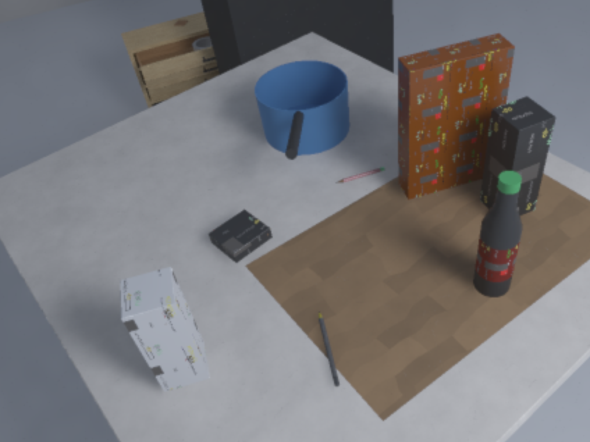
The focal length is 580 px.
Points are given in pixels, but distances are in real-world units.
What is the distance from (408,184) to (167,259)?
0.47m

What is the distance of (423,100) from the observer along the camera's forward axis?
95.7 cm

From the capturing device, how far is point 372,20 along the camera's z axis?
7.738ft

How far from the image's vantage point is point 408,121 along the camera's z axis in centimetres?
98.3

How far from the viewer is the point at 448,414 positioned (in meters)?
0.79

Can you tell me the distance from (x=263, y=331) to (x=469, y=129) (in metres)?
0.51

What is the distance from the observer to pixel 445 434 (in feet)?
2.52

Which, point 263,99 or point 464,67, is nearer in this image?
point 464,67

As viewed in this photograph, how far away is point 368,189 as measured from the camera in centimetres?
114.3

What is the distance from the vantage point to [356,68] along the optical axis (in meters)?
1.48

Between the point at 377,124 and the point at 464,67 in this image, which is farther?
the point at 377,124

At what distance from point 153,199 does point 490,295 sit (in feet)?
2.27

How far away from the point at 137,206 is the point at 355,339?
557 mm

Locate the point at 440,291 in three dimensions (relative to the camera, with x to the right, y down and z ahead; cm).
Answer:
(24.2, 11.7, 94.1)

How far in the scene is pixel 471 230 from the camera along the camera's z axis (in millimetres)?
1029

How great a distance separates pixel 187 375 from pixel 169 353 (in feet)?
0.22

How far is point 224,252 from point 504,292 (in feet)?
1.62

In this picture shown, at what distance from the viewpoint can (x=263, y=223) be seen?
1.07 m

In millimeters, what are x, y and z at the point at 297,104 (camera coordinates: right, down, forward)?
(6, -277, 1379)

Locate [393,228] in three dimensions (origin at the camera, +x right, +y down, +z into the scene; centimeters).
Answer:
(18.2, 1.4, 105.7)
